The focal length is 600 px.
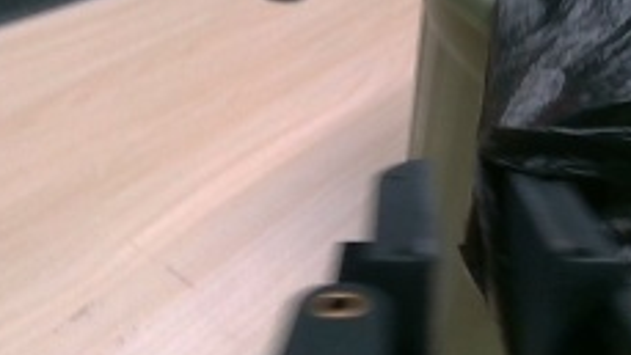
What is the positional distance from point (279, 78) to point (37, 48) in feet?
0.573

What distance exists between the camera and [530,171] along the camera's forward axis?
91 mm

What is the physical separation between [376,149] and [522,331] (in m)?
0.326

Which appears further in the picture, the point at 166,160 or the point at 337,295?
the point at 166,160

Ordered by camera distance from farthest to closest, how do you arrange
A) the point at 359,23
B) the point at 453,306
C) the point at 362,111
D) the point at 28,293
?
the point at 359,23, the point at 362,111, the point at 28,293, the point at 453,306

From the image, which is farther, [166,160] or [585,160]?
[166,160]

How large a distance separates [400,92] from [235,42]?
14.0 cm

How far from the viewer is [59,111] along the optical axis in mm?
418

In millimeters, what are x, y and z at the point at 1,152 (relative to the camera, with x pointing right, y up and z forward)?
(-182, 15, 386)

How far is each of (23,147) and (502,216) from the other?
0.362 metres

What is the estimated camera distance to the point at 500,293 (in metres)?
0.097

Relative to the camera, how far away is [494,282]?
100 mm

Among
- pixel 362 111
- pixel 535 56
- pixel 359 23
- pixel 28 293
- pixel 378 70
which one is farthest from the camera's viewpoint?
pixel 359 23

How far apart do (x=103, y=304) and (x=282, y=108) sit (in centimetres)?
18.4

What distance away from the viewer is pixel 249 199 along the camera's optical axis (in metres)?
0.369

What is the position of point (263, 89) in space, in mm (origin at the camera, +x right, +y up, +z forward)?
(-36, 65, 453)

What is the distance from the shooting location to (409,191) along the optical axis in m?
0.096

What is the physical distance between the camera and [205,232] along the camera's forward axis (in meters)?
0.348

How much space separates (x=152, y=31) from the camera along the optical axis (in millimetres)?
498

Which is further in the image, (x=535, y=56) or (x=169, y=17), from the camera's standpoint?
(x=169, y=17)

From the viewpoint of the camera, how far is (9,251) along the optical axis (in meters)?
0.333

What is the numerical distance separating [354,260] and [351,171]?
311 mm

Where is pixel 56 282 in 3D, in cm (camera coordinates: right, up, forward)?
(-12.6, -5.2, 32.0)
